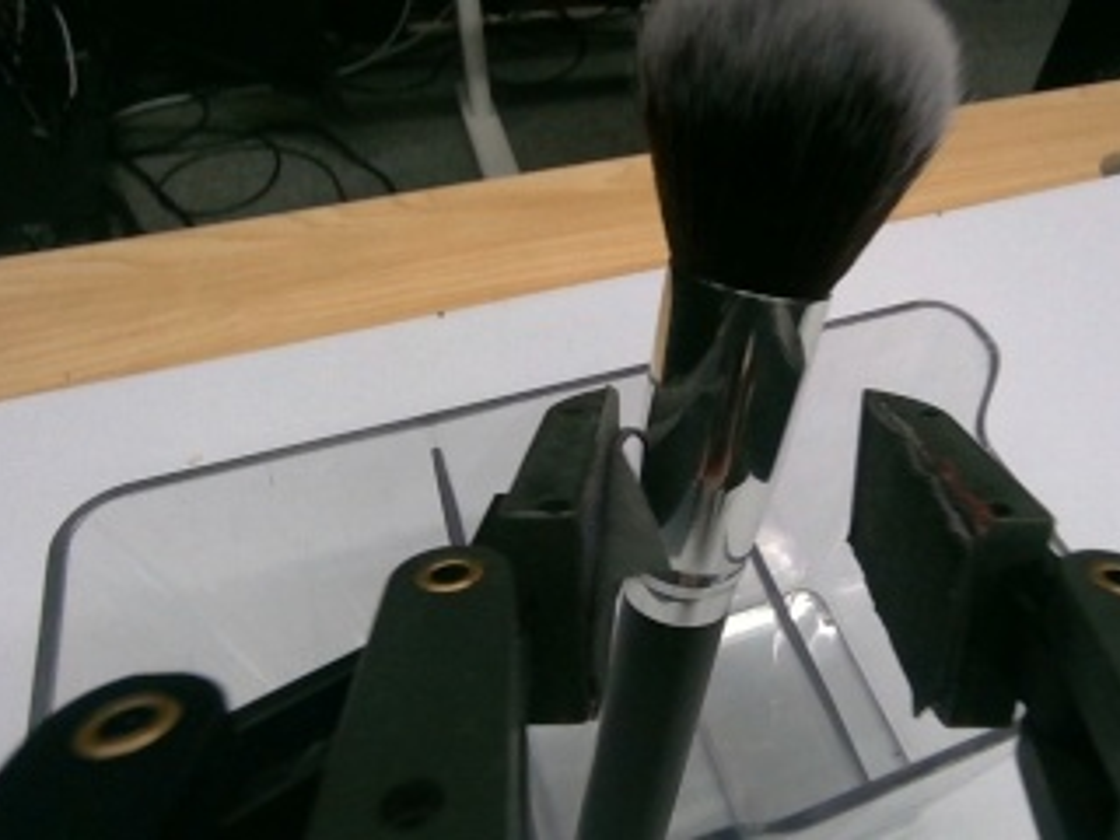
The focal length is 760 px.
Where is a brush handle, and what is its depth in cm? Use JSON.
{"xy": [663, 656], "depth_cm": 9.4}
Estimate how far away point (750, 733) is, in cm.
17.4
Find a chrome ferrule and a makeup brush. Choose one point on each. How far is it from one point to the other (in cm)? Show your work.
Chrome ferrule: pixel (733, 341), depth ~ 8.8 cm
Makeup brush: pixel (803, 89), depth ~ 7.3 cm
Gap across the image ~ 2.3 cm
Depth gap = 8.8 - 7.3 = 1.5 cm
Straight-line distance = sqrt(gap across the image**2 + depth gap**2) = sqrt(2.3**2 + 1.5**2) = 2.7 cm
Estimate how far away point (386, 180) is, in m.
1.430
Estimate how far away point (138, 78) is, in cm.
149.2
